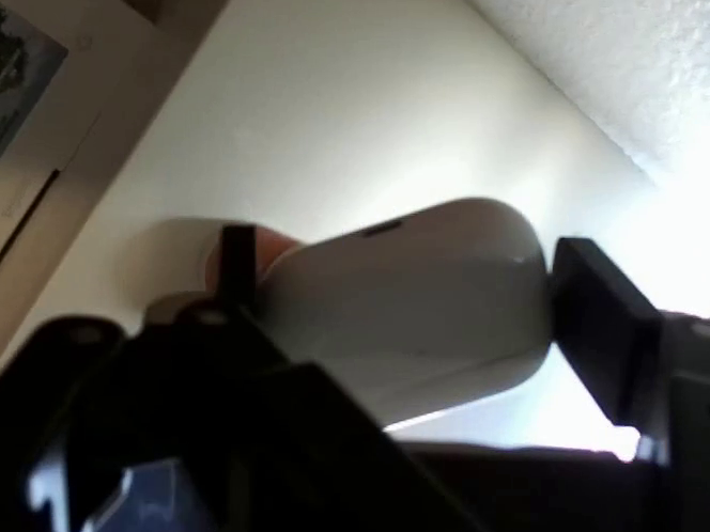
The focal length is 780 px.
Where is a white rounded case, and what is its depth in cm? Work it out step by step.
Pixel: (417, 303)
Endpoints: (380, 223), (439, 410)
Apparent size = √((439 - 380)² + (410 - 223)²) = 196 px
Real size ≈ 4.1 cm
Depth = focal length · real size / apparent size = 780 · 4.1 / 196 = 16.3 cm
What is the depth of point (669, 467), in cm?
8.6
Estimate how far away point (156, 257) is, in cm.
39.2
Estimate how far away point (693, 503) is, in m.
0.078
